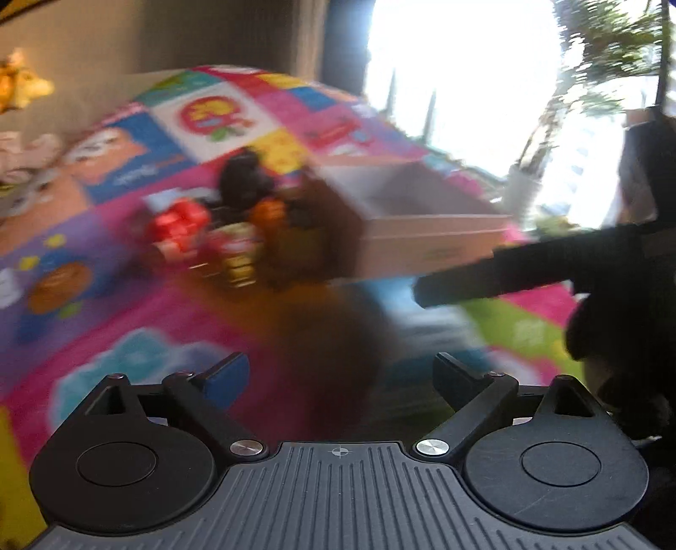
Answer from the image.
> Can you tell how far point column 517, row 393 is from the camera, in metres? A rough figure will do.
about 0.08 metres
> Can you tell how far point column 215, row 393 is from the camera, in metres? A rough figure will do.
about 0.10 metres
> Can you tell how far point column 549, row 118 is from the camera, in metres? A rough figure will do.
about 1.42 metres
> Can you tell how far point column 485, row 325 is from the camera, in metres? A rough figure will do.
about 0.25 metres
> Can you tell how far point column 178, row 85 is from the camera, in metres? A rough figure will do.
about 0.51 metres
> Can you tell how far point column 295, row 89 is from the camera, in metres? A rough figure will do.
about 0.62 metres
